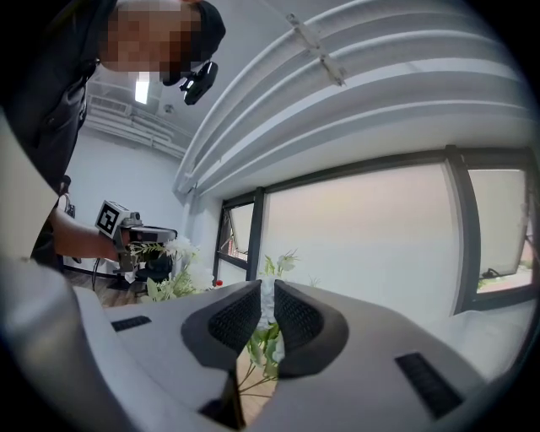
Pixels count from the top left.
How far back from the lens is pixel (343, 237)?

Roughly 80.2 cm.

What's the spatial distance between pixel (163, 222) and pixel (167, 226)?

Roughly 11.8 cm.

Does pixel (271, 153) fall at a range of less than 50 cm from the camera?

No.

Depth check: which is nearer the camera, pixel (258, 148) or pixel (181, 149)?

Pixel (258, 148).

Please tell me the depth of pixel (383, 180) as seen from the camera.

Roughly 65.9 cm.

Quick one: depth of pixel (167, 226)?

Roughly 212.2 cm.

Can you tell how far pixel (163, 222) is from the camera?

Roughly 207.7 cm.

